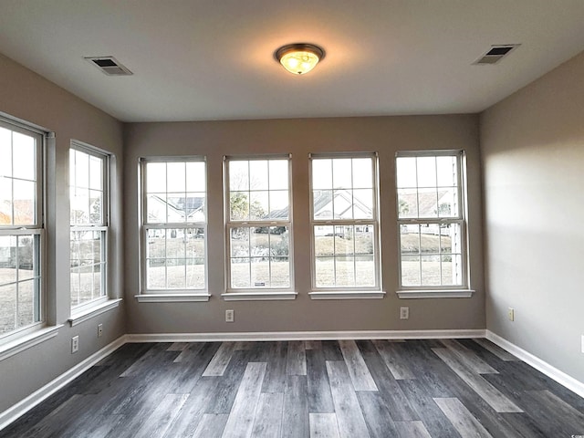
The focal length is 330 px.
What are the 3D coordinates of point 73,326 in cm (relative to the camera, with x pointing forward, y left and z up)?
(297, 196, -96)

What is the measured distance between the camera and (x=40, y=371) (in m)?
2.58

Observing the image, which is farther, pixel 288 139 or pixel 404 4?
pixel 288 139

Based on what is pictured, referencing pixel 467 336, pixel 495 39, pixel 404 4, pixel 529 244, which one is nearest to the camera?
pixel 404 4

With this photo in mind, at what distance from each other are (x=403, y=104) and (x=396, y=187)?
909 mm

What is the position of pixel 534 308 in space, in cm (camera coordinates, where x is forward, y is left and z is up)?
(302, -221, -82)

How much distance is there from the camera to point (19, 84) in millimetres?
2449

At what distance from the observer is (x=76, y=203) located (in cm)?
321

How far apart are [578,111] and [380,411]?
266 centimetres

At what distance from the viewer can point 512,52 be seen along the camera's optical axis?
242cm

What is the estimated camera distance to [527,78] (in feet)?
9.46

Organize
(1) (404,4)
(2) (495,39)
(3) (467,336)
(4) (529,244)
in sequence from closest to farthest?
(1) (404,4) < (2) (495,39) < (4) (529,244) < (3) (467,336)

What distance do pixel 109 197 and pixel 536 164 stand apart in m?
4.30

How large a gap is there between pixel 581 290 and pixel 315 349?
234 cm

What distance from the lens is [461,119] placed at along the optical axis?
12.4 ft

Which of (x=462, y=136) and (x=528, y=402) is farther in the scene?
(x=462, y=136)

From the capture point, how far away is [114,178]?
3709 mm

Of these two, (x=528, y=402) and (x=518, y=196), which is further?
(x=518, y=196)

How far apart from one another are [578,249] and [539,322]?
0.80m

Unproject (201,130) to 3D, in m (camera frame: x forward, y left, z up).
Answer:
(3.86, 1.06, 1.04)

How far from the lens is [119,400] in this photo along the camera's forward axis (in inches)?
100

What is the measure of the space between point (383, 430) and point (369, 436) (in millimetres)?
126

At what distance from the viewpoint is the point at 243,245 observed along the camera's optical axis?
3.90 m
